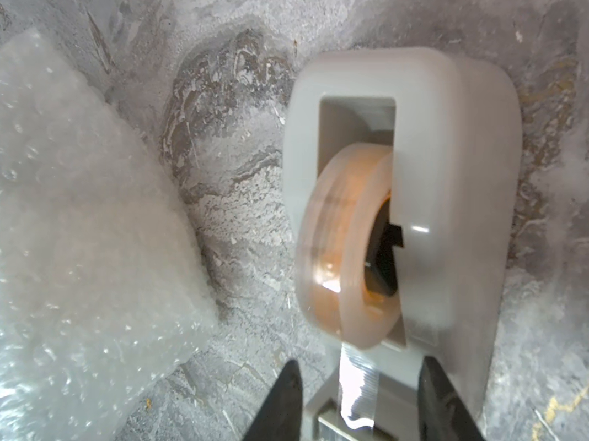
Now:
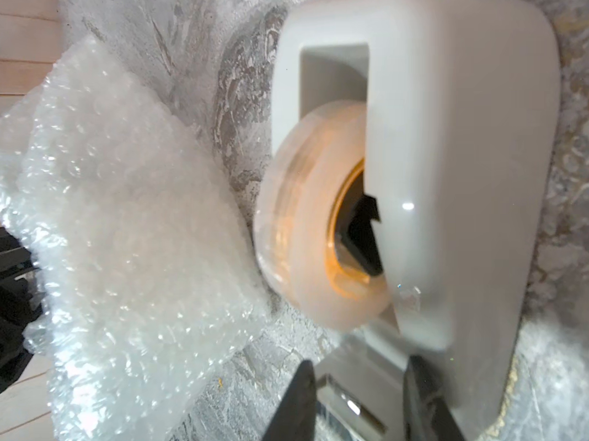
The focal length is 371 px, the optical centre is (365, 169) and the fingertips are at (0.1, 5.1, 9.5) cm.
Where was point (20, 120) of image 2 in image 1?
out of view
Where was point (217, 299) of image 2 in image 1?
[167, 311]
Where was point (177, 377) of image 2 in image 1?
[117, 394]
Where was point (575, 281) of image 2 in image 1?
[517, 296]
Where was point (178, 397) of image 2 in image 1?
[113, 416]
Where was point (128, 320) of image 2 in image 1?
[70, 334]
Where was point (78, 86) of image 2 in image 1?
[18, 82]
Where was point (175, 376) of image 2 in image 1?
[114, 393]
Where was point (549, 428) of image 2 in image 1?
[491, 416]
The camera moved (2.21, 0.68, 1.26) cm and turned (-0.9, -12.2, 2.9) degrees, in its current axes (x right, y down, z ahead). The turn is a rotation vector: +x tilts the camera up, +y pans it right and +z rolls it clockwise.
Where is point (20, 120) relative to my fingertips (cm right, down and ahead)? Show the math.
Same point in image 1: out of view, so can't triangulate
Depth by eye: about 16.6 cm
Right of the camera = (x - centre x) * depth / focal length = (20 - 365) * 16.6 / 371 = -15.4 cm
Down from the camera = (y - centre y) * depth / focal length = (120 - 169) * 16.6 / 371 = -2.2 cm
Offset = (right, down, depth) - fingertips = (-15.4, -2.2, 16.6) - (0.1, 5.1, 9.5) = (-15.5, -7.3, 7.1) cm
Is that point where the fingertips would close? no
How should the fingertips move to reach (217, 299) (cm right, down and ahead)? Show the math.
Same point in image 1: (167, 311)
Lens distortion: small
With the camera's turn undone = (167, 311) rotated by (0.9, 12.2, -2.9) degrees = (267, 300)
Shift in x = 267 - 217 = 50 px
Pixels from centre = 267 - 365 = -98 px
Depth = (focal length * move right - pixels from centre * move ahead) / shift = (371 * 2.21 - (-98) * 1.26) / 50 = (819.91 - (-123.48)) / 50 = 943.39 / 50 = 18.9 cm
Right of the camera: about -7.5 cm
Down from the camera: about 6.2 cm
Offset = (right, down, depth) - fingertips = (-7.5, 6.2, 18.9) - (0.1, 5.1, 9.5) = (-7.6, 1.1, 9.4) cm
Is that point where the fingertips would close? no
